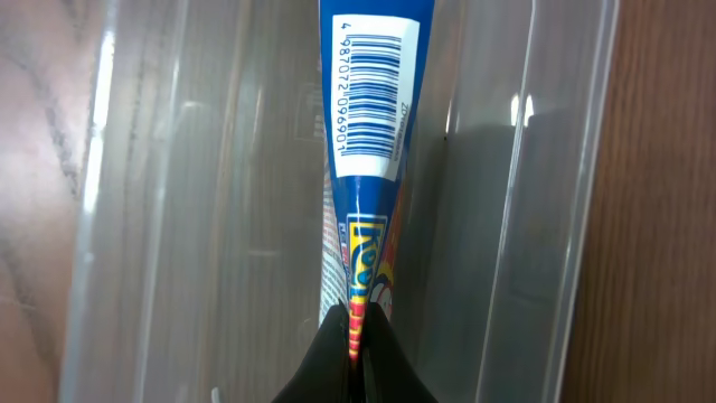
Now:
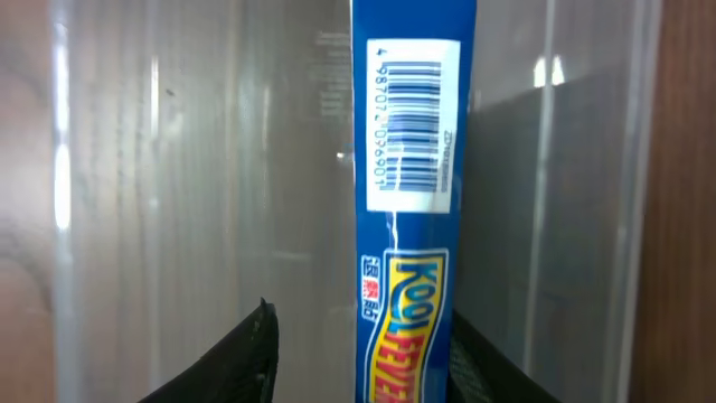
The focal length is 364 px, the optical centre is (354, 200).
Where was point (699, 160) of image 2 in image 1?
[638, 208]
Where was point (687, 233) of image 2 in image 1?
[624, 270]
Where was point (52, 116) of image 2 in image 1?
[48, 109]
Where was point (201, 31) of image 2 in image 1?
[208, 45]
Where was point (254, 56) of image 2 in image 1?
[256, 74]
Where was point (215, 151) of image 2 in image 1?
[209, 159]
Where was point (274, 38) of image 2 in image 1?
[277, 60]
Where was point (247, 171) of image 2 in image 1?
[239, 181]
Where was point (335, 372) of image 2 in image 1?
hidden
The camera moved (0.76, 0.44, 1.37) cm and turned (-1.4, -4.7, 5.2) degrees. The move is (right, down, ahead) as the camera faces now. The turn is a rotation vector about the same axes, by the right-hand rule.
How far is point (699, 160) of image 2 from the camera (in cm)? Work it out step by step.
Match in image 1: (638, 208)
Lens distortion: small
With the camera's turn undone = (638, 208) rotated by (1.4, 4.7, -5.2) degrees = (689, 170)
Disparity in x = 689 - 699 = -10 px
Pixels from centre = 689 - 354 = 335 px
Depth = (focal length · move right - pixels from centre · move ahead) / disparity = (364 · 0.76 - 335 · 1.37) / (-10) = (276.64 - 458.95) / (-10) = -182.31 / (-10) = 18.2 cm
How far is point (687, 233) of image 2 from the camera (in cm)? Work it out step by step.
Match in image 1: (624, 270)
Lens distortion: small
With the camera's turn undone = (624, 270) rotated by (1.4, 4.7, -5.2) degrees = (678, 238)
Disparity in x = 678 - 687 = -9 px, too small to triangulate
Depth by eye ≈ 18.5 cm
